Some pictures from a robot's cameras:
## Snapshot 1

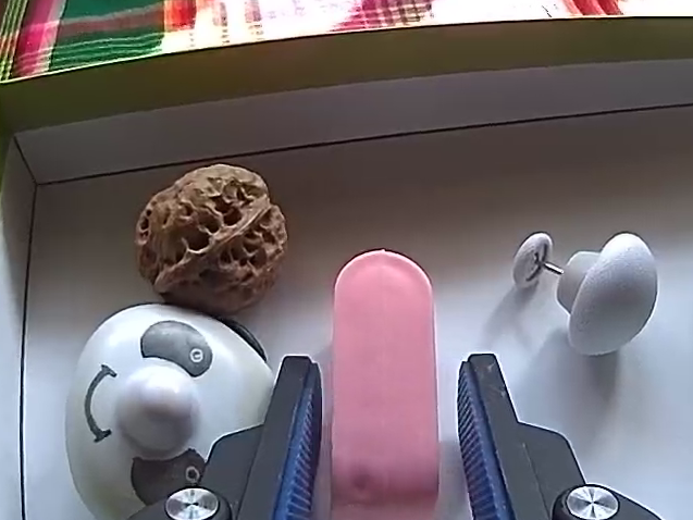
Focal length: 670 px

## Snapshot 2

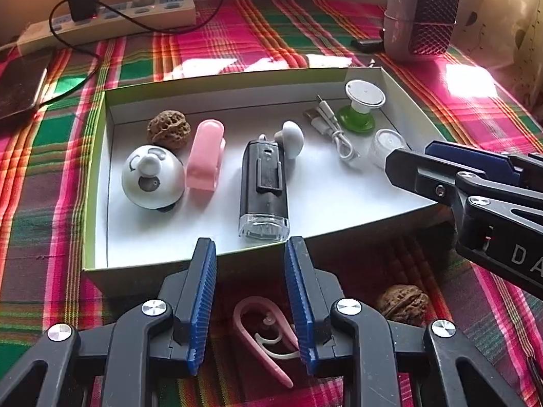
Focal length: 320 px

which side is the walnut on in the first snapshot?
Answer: Left
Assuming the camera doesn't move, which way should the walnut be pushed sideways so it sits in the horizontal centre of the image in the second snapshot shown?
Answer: Left
